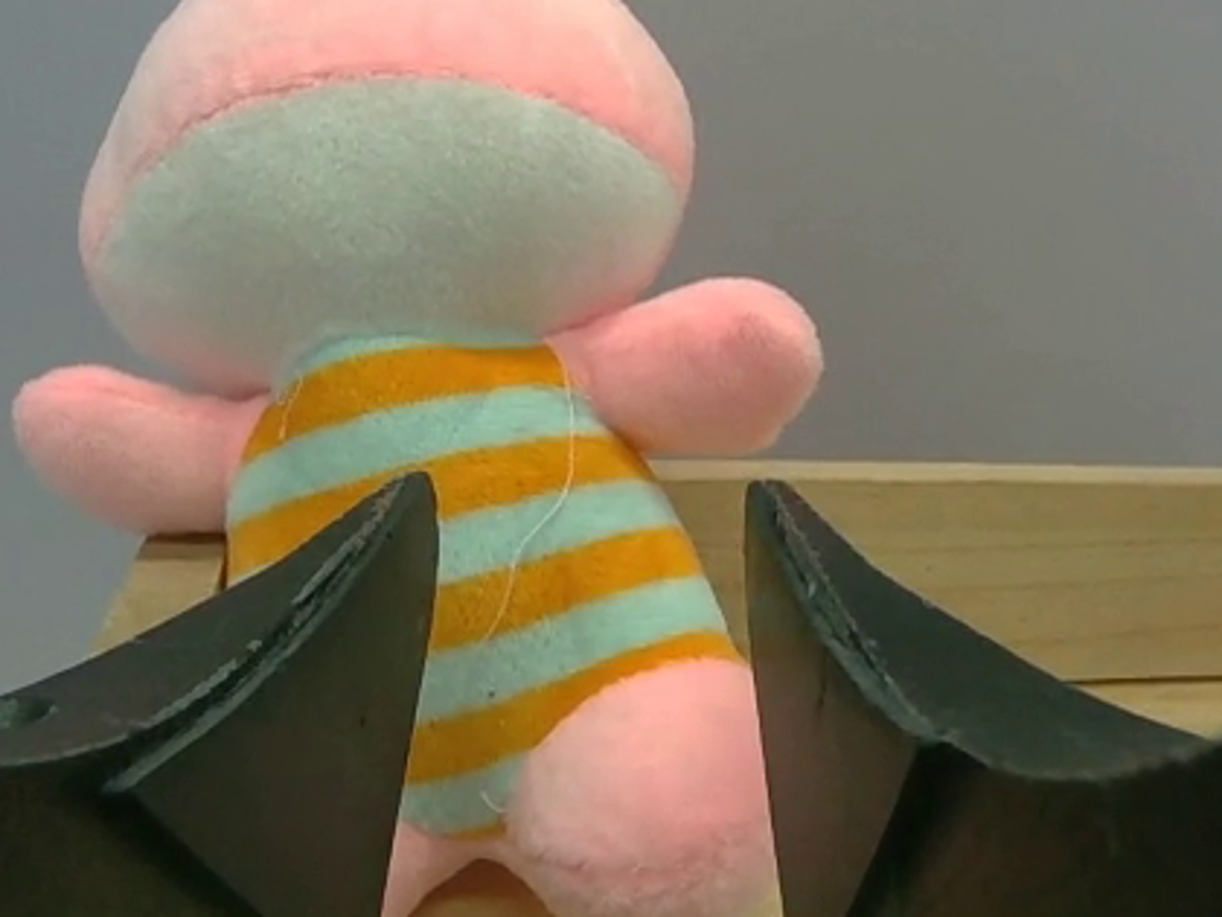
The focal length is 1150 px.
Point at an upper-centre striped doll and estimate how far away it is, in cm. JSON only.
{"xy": [388, 181], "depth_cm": 17.5}
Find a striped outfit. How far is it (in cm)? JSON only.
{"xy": [574, 589], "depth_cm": 17.3}
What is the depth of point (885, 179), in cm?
34.9
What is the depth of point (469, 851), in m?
0.178
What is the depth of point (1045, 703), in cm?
7.7
